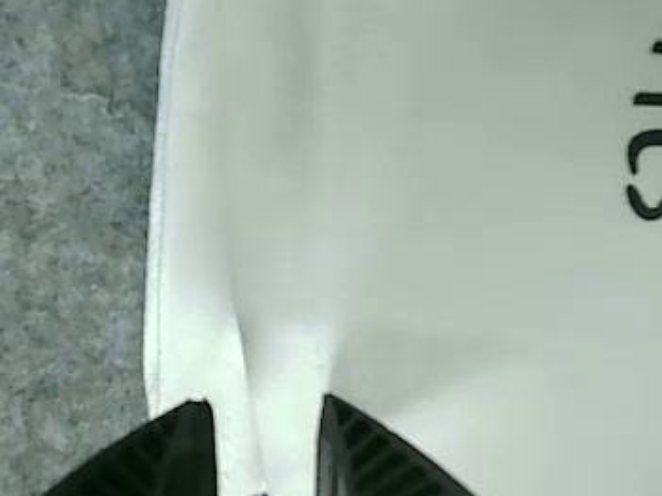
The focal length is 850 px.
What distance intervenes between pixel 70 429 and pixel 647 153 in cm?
11.1

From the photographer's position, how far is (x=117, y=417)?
157mm

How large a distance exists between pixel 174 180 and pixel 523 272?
0.059 meters

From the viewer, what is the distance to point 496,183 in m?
0.137

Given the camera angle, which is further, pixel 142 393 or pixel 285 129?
pixel 142 393

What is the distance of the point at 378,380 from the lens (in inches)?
5.87

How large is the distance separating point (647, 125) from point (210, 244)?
71 mm

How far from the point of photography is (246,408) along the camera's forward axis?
0.490ft

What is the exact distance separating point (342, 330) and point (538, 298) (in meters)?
0.033

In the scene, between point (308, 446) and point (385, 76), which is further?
point (308, 446)

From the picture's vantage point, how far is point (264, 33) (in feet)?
0.410

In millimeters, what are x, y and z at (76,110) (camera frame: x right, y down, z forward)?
(-40, -21, 131)

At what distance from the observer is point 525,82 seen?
5.15 inches

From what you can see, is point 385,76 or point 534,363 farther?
point 534,363

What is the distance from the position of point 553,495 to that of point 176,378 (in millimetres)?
74

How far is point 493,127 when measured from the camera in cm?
13.3

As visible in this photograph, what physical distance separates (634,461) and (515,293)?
0.043 meters

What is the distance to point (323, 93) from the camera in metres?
0.129

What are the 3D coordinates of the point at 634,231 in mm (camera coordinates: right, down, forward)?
(49, -3, 142)

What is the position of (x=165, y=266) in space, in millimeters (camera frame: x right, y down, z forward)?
(-28, 3, 144)

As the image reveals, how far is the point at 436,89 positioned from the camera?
5.13 inches
